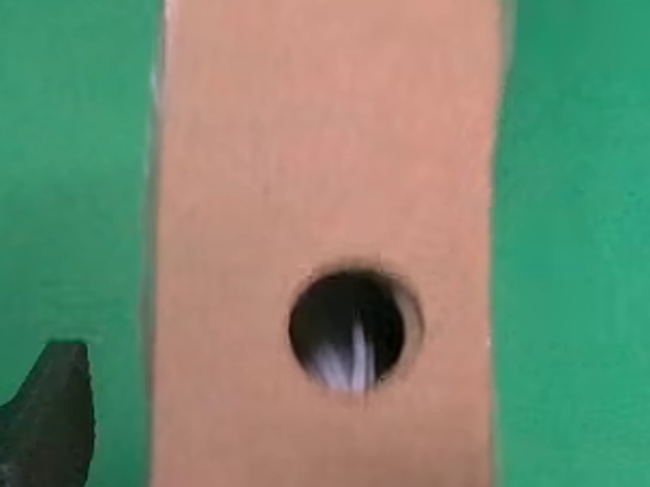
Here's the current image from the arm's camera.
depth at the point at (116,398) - 15 inches
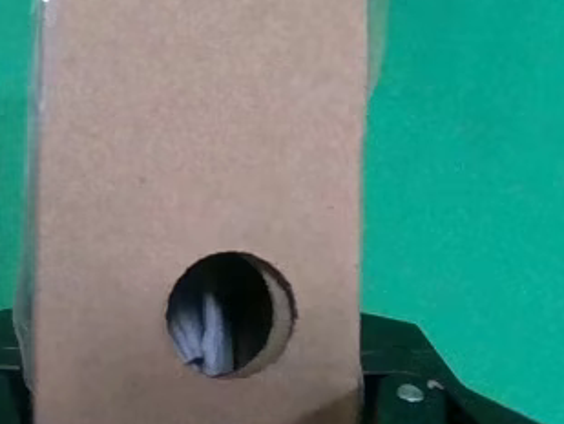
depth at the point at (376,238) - 16 inches
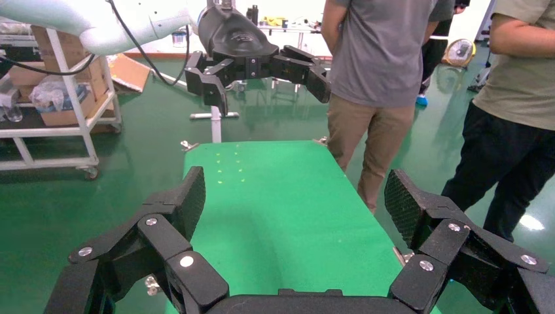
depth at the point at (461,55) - 211 inches
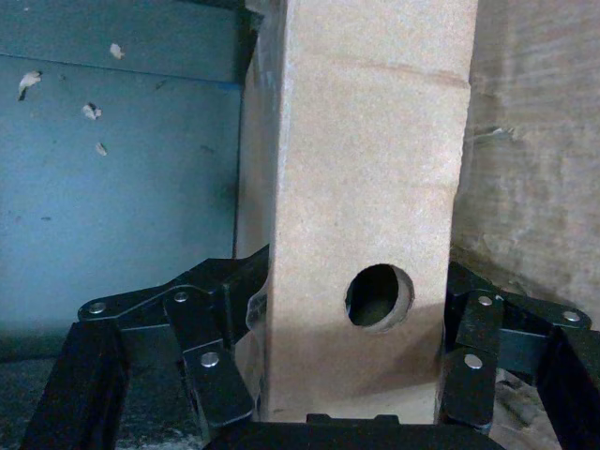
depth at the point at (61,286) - 10 inches
